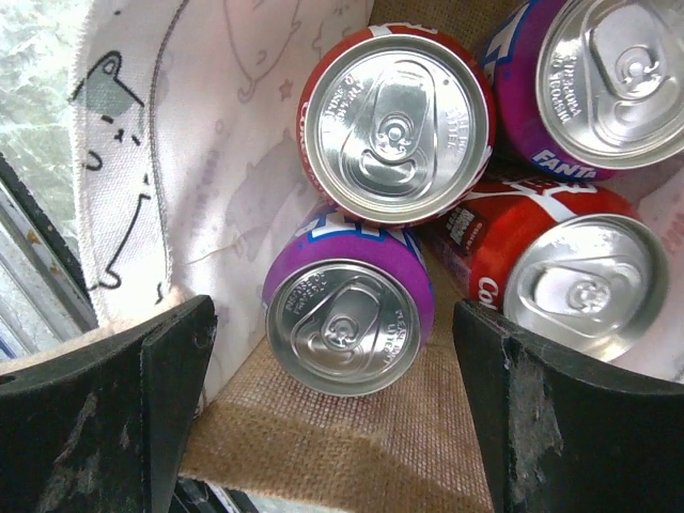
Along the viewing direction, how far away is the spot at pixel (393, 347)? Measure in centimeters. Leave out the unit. 14.6
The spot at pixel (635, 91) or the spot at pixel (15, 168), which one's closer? spot at pixel (635, 91)
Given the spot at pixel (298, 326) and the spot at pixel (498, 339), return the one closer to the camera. spot at pixel (498, 339)
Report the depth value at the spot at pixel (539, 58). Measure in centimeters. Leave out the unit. 11.4
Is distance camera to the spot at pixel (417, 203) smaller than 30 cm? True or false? True.
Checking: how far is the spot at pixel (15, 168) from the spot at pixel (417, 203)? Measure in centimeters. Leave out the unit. 26.4
